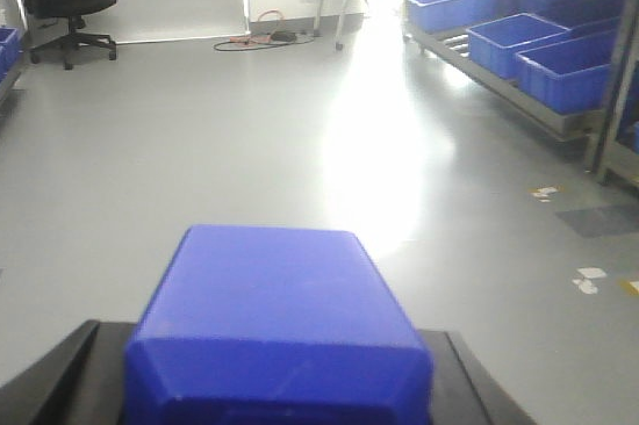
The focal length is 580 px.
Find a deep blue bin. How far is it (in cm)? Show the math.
Location: (279, 368)
Endpoints: (126, 385), (429, 387)
Size in the image = sqrt((429 - 126)^2 + (387 - 385)^2) = 303 px
Actual size ≈ 4.2 cm
Distance from the camera = focal length * actual size / size in the image = 580 * 4.2 / 303 = 8.0 cm
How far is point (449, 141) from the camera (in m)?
2.618
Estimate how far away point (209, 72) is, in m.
3.755
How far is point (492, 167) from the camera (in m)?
2.369
